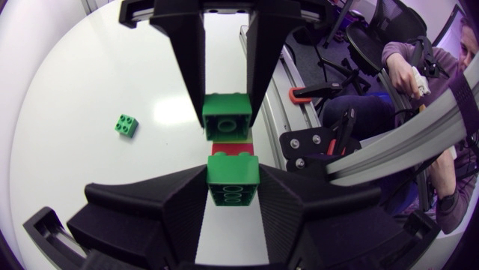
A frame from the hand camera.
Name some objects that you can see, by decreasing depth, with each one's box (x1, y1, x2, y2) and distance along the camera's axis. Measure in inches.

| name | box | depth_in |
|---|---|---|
| black orange clamp | [289, 82, 343, 104] | 10.2 |
| black orange clamp | [326, 106, 356, 155] | 8.9 |
| red toy brick | [212, 143, 254, 156] | 5.0 |

